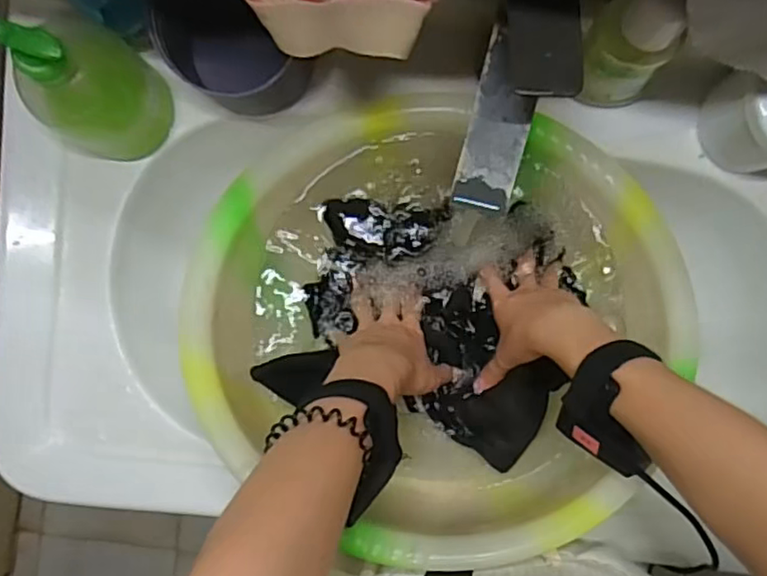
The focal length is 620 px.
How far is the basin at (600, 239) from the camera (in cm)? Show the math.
Endpoints: (180, 329), (698, 329)
Actual size: about 44.6 cm
Size in the image = 698 - 180 = 518 px
Distance = focal length * actual size / size in the image = 620 * 44.6 / 518 = 53.4 cm
